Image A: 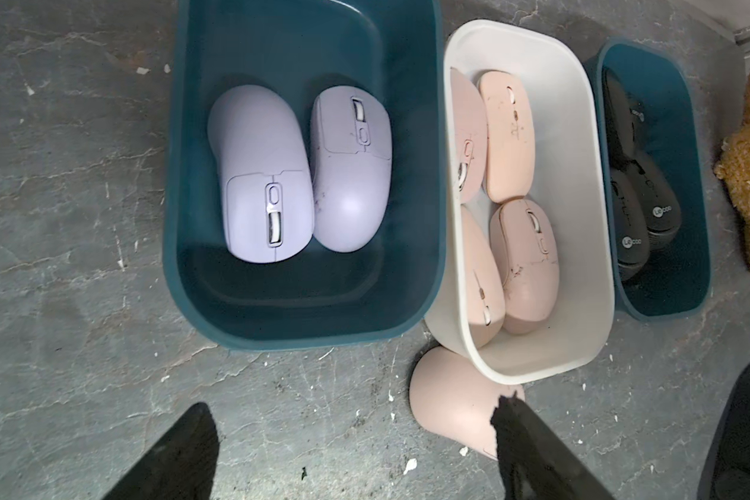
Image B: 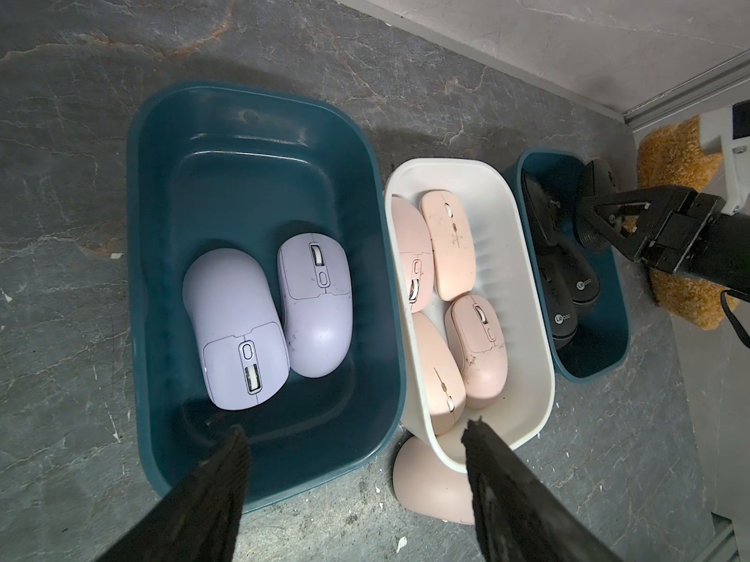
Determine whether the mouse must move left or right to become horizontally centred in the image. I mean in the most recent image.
Right.
